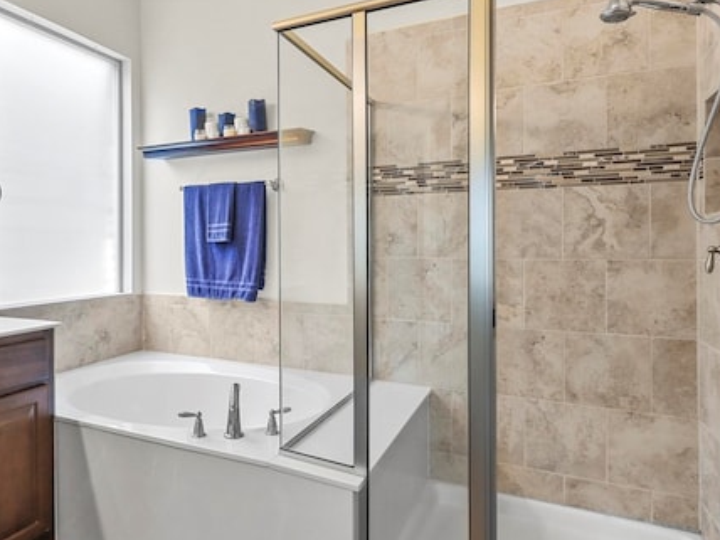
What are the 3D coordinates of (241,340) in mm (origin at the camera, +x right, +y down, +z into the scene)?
(-655, 382, 2676)

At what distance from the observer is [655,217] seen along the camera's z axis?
6.31ft

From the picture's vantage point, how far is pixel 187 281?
2685 mm

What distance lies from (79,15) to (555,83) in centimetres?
234

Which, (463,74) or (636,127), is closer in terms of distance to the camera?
(463,74)

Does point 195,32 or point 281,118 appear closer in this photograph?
point 281,118

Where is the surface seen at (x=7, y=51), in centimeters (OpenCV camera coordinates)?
(-168, -104, 212)

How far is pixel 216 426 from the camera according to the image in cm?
243

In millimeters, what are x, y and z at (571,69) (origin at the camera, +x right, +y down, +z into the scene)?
(799, -777, 2014)

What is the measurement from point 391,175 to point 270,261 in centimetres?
121

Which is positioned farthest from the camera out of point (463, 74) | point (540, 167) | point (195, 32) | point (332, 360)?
point (195, 32)

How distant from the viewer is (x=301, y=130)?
5.96 ft

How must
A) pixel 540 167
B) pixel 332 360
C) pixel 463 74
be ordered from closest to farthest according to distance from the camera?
pixel 463 74 → pixel 332 360 → pixel 540 167

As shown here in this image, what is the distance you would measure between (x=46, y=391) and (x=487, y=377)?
1.58 m

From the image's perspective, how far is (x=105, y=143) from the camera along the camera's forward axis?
8.84 ft

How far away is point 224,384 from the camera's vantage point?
8.27ft

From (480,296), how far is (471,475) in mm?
491

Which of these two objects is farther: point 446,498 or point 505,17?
point 505,17

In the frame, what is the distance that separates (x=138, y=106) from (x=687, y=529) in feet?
10.4

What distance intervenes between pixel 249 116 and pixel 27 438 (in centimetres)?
174

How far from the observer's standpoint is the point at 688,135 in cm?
185

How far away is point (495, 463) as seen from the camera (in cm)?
143

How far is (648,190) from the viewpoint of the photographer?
1928 mm
